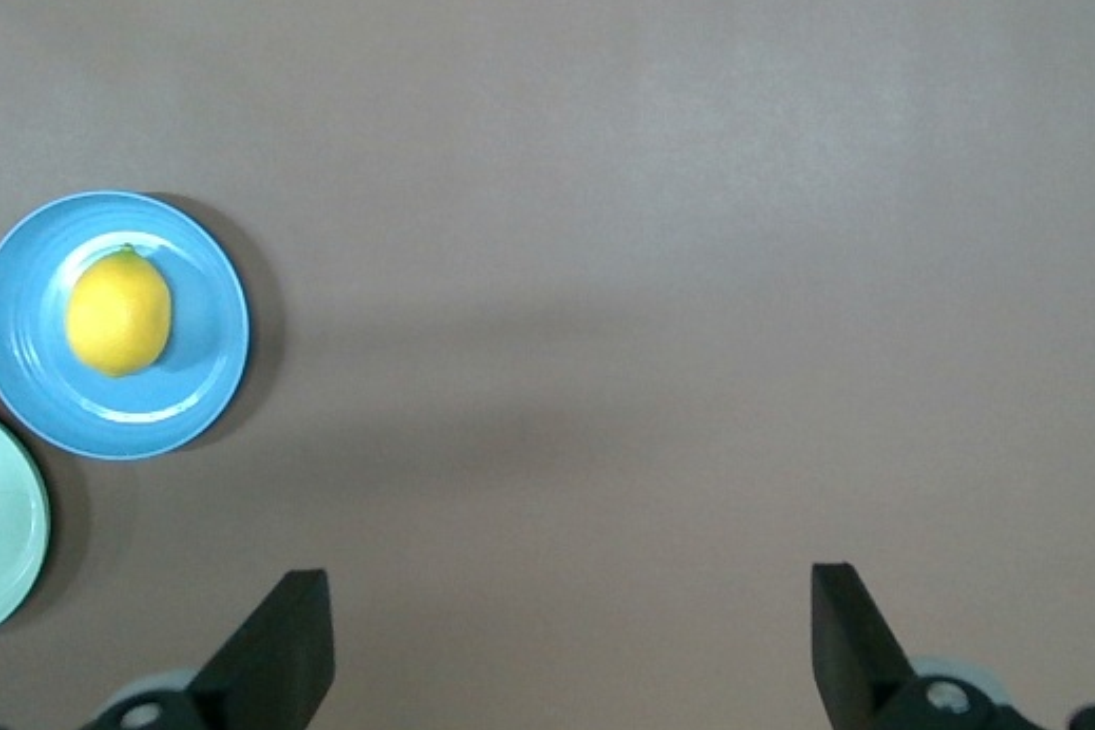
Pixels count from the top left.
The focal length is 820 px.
gripper aperture needed for the lemon at (117, 313)? No need to be exact.
=> Looks like 3 inches.
I want to know how far the blue plate at (201, 366) is from the camera. No need to be exact.
=> Maybe 24 inches.
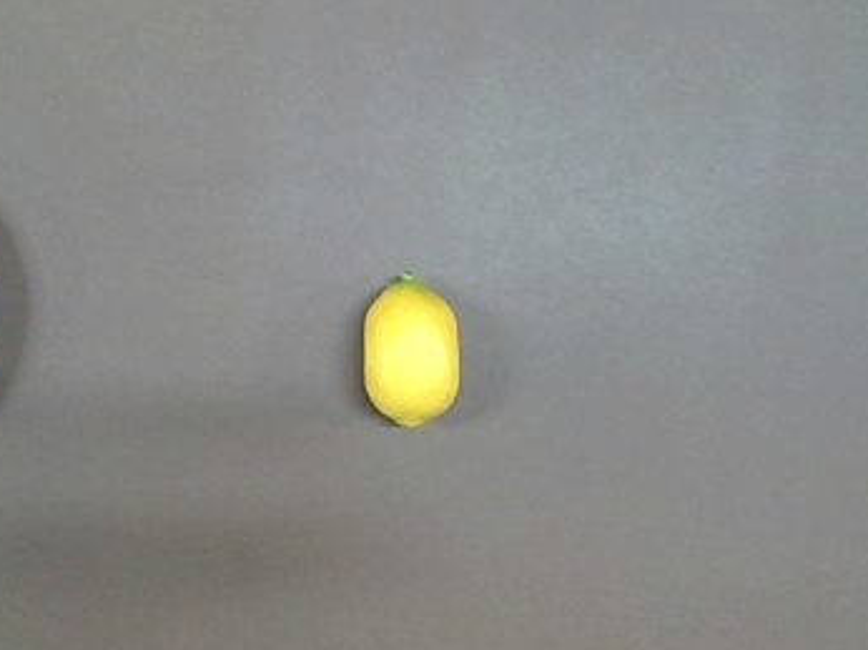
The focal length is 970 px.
I want to know how far the lemon at (410, 352) is from the camera. No need to be exact.
=> Maybe 22 inches.
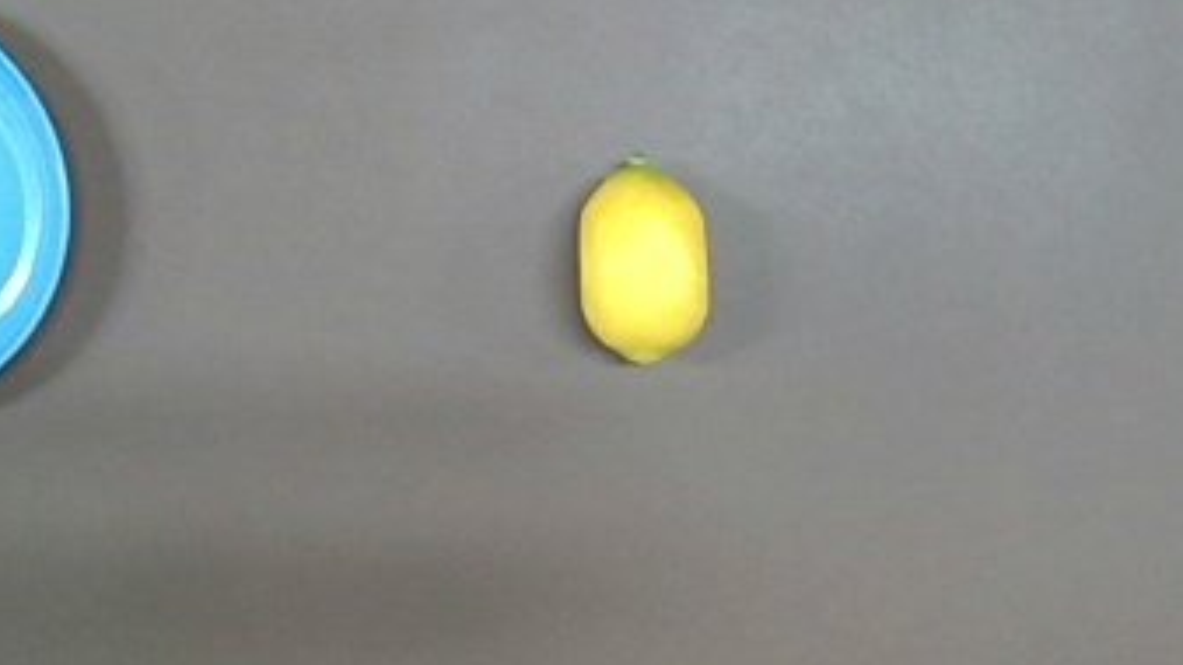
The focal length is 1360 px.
I want to know how far the lemon at (642, 260) is from the camera. No need to be exact.
=> Maybe 23 inches.
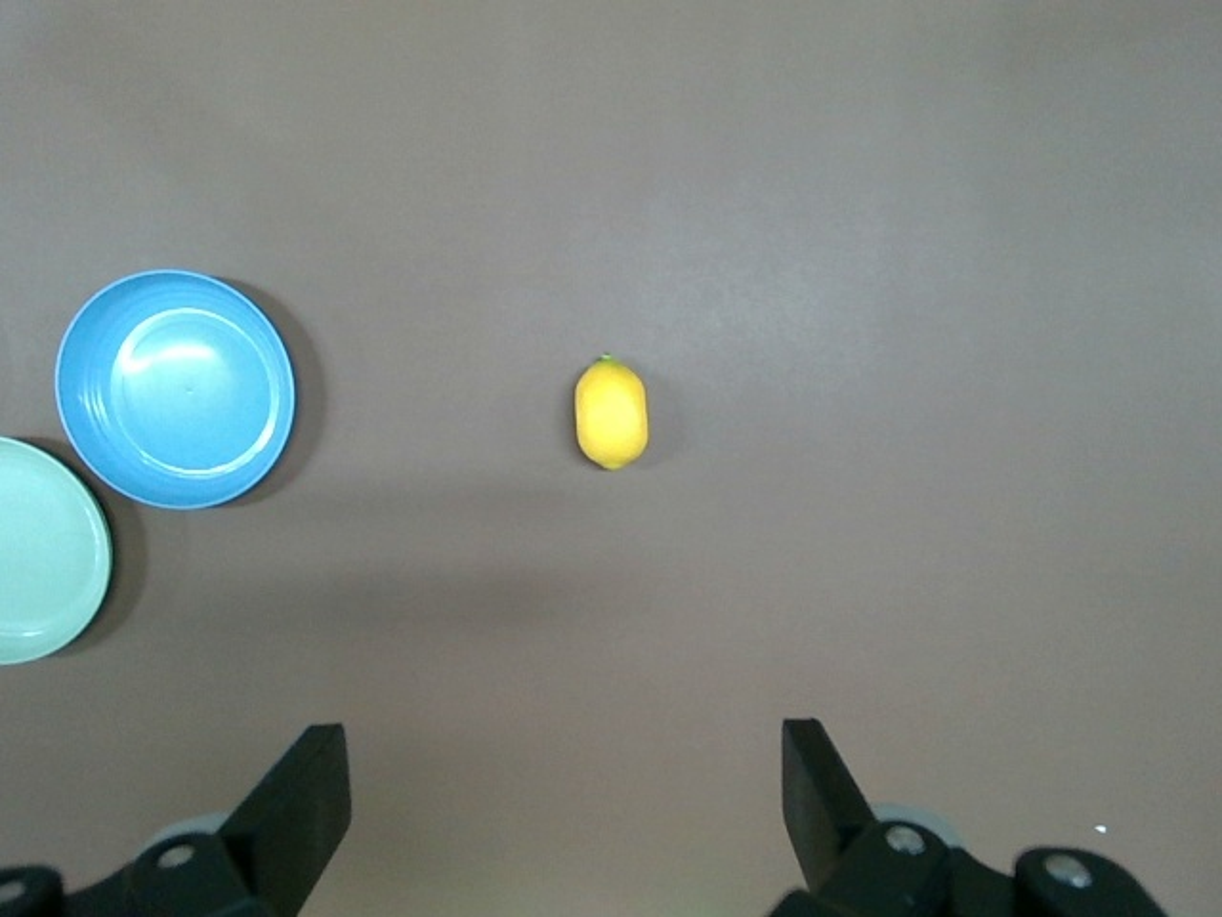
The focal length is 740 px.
I want to know how far the lemon at (611, 413) is from the camera. No need to be exact.
=> Maybe 23 inches.
